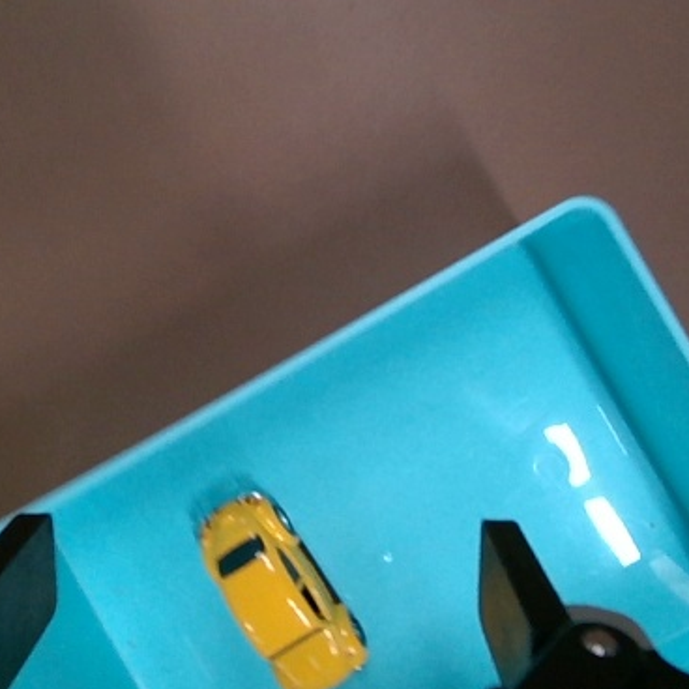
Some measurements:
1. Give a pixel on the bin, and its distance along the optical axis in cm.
(648,309), 28 cm
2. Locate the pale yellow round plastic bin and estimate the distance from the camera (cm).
I can't spot any pale yellow round plastic bin.
